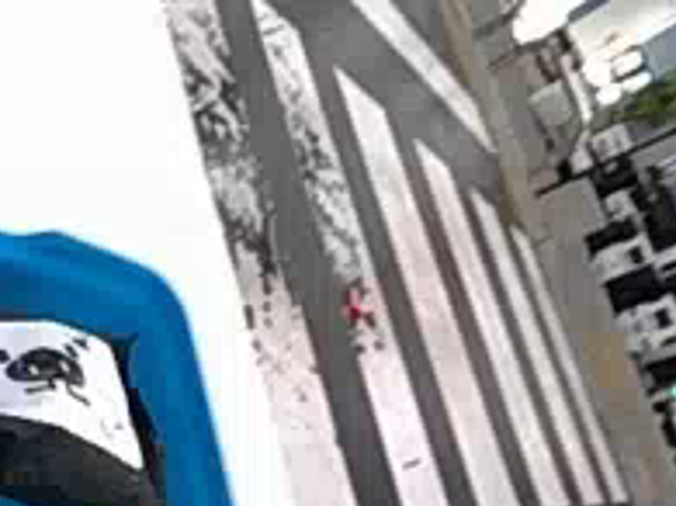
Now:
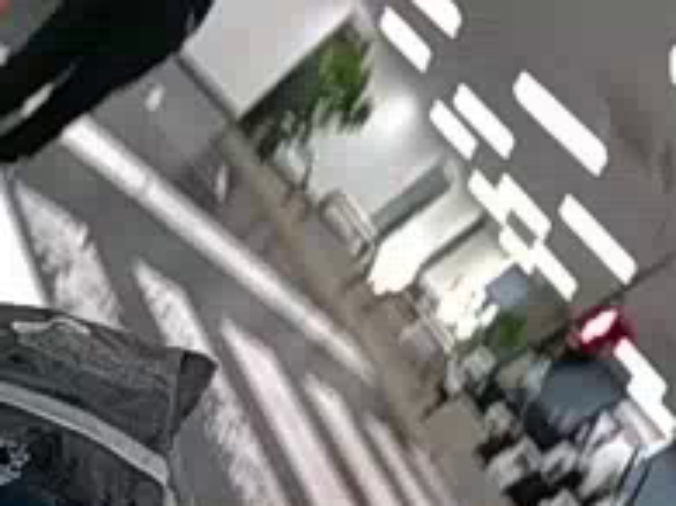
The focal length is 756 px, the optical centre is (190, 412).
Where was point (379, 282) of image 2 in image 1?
[523, 27]
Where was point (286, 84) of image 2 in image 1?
out of view
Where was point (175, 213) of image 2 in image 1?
out of view
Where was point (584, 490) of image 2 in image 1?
out of view
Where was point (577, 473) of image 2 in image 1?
out of view
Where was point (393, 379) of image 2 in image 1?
[513, 149]
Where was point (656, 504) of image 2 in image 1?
out of view
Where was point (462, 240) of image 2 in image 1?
out of view
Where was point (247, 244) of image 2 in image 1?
out of view
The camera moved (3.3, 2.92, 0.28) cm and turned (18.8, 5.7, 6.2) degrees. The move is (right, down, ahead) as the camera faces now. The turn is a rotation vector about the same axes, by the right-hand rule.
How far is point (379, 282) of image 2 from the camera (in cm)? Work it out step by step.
Same point in image 1: (523, 27)
Lens distortion: small
With the camera's turn undone = (523, 27) rotated by (-18.8, -5.7, -6.2) degrees = (383, 286)
Disparity in x = 383 - 379 = 4 px, too small to triangulate
Depth by eye ~ 639.1 cm
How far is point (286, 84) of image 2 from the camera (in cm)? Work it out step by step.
Same point in image 1: out of view, so can't triangulate
Depth by eye ~ 647.7 cm
